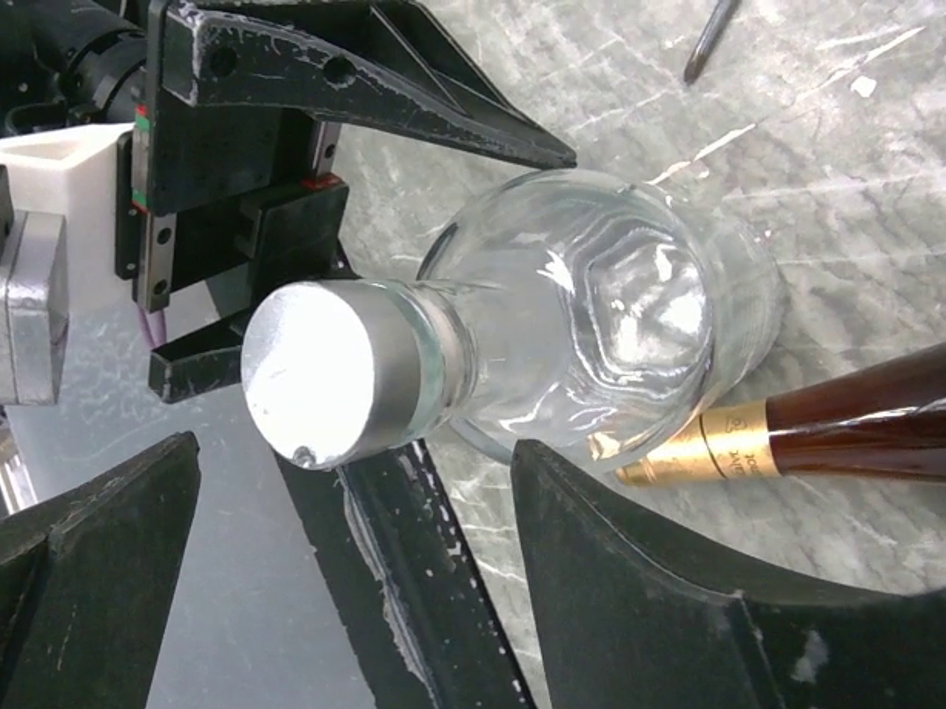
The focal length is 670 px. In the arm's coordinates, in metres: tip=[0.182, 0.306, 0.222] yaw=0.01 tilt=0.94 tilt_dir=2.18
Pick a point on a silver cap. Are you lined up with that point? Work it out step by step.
Silver cap: pixel (330, 347)
Where the gripper would land if it went straight down: (642, 358)
Error right in the image ≈ 0.019 m (as if seen from straight overhead; perspective puts the point's pixel left of the landing spot)
Error up in the image ≈ 0.027 m
Image right, in the arm's axes = (cos(yaw), sin(yaw)) = (cos(0.01), sin(0.01)) = (1.000, 0.010)
Image up, in the arm's axes = (-sin(yaw), cos(yaw)) = (-0.010, 1.000)
Move = error right × image right + error up × image up = 0.019 × (1.000, 0.010) + 0.027 × (-0.010, 1.000) = (0.019, 0.027) m
New position = tip + move = (0.182, 0.306) + (0.019, 0.027) = (0.201, 0.333) m
Length of the move = √(0.019² + 0.027²) = 0.033 m
Lined up (within 0.02 m)? 0.033 ≥ 0.02, so no
